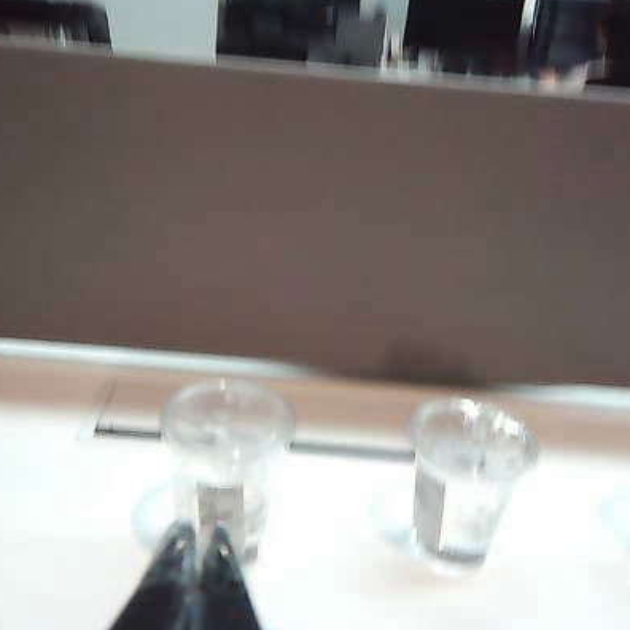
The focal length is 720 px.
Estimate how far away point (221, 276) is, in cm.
75.9
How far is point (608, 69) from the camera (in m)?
3.12
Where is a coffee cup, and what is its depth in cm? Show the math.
Pixel: (468, 482)
Endpoints: (474, 401), (474, 565)
Span in pixels = 565 − 401 = 164 px
True span ≈ 12.4 cm
Distance = focal length × true span ÷ span in pixels = 720 × 12.4 ÷ 164 = 54.4 cm
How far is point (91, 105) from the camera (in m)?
0.69
